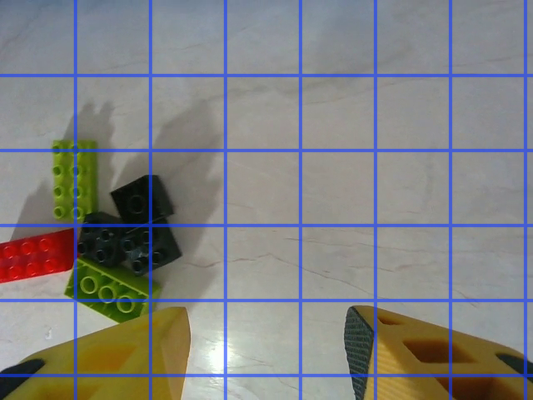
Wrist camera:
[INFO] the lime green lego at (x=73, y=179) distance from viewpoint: 25.1 cm
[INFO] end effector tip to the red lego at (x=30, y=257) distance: 23.9 cm
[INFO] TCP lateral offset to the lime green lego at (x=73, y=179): 14.8 cm to the left
